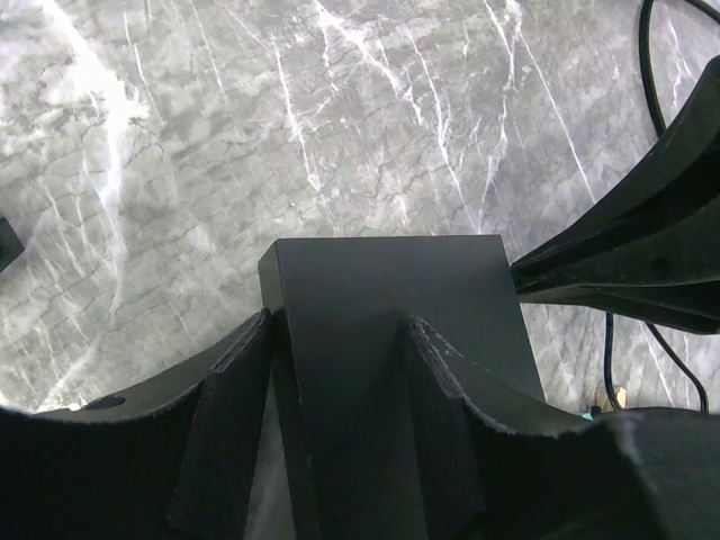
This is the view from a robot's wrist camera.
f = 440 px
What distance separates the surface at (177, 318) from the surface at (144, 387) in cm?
approx. 6.3 centimeters
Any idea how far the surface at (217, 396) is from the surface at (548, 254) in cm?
approx. 14.5 centimeters
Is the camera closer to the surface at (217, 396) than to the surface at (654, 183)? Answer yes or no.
yes
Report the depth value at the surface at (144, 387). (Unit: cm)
approx. 8.5 centimeters
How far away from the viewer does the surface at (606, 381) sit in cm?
approx. 22.5 centimeters
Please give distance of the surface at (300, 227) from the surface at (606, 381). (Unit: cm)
approx. 17.6 centimeters
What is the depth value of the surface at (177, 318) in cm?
approx. 14.5 centimeters
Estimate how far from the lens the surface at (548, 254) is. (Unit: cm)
approx. 18.1 centimeters
